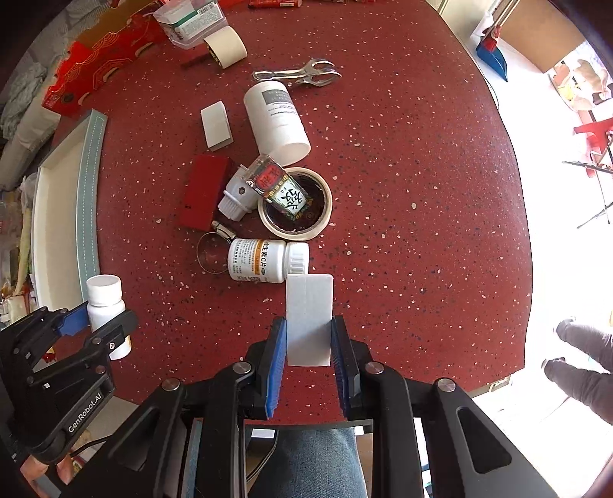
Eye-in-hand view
Is it false or true that the tape roll located at (x=327, y=206) lies on the side of the hose clamp located at (x=213, y=253) opposite the left?
true
In a coordinate system for this image where y increases upward, would the tape roll located at (x=327, y=206) get a lower y value than the flat white block located at (x=309, y=318)?
no
To drag a cursor across this photo from the tape roll located at (x=327, y=206) to the hose clamp located at (x=213, y=253), which way would you move the mouse, right or left?
left
